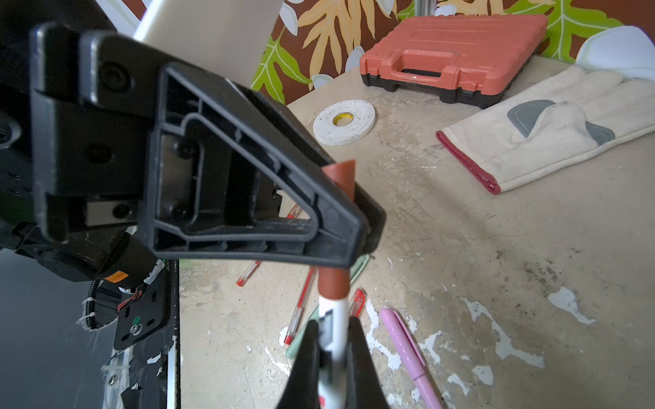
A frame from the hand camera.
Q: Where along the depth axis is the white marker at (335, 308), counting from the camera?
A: 7.3 cm.
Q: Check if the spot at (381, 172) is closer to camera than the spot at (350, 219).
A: No.
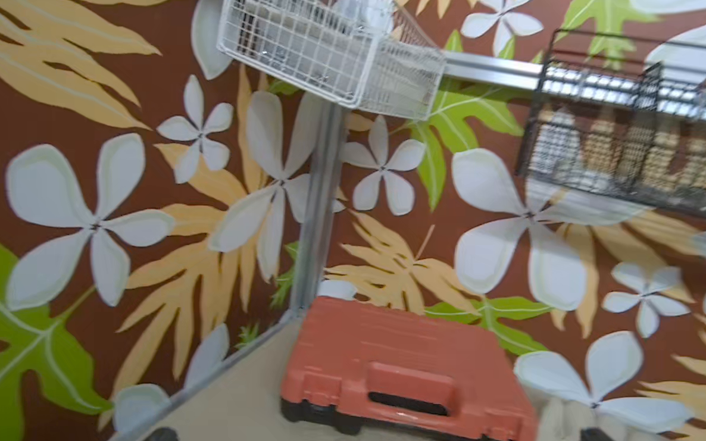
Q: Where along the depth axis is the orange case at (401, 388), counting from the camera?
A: 41.9 cm.
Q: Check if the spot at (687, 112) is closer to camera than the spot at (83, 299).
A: No.
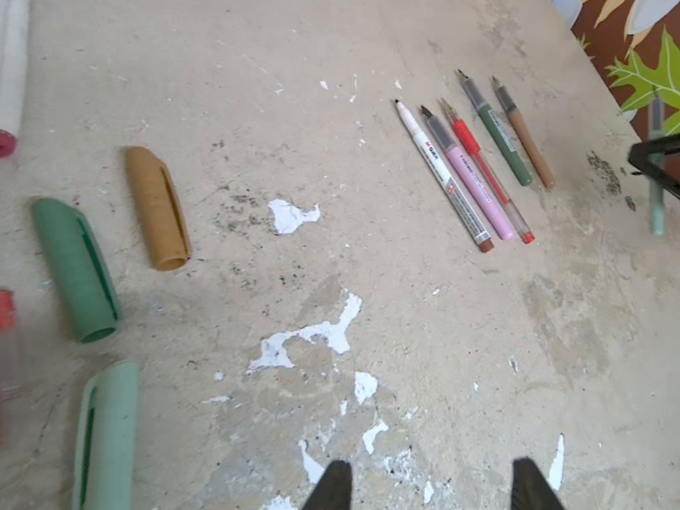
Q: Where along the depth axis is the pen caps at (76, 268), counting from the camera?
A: 19.9 cm.
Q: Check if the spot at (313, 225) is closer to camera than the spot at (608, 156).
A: Yes.
